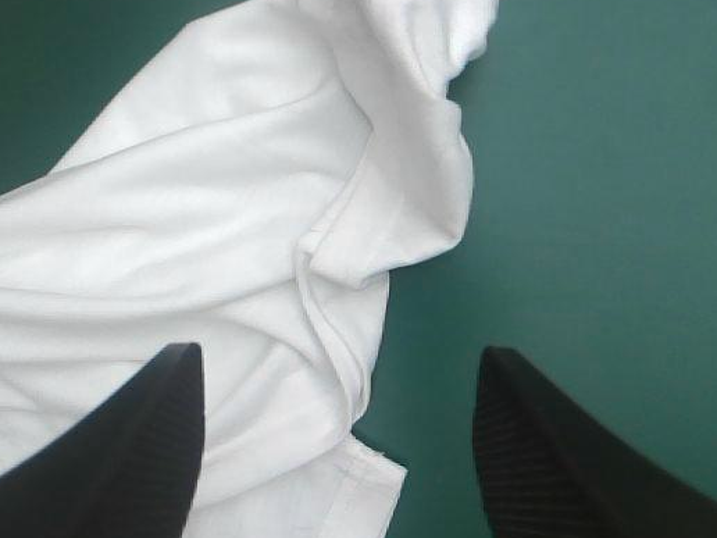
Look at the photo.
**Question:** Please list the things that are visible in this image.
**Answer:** White fabric, green surface, two black gripper fingers

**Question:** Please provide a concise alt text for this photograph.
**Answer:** A crumpled white piece of fabric lies on a dark green surface beneath two black gripper fingers.

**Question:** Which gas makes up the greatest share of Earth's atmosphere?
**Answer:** Nitrogen

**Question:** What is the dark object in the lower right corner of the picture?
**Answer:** It is a black finger of the gripper.

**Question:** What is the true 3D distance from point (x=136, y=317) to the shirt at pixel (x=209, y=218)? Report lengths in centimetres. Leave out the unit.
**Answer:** 6

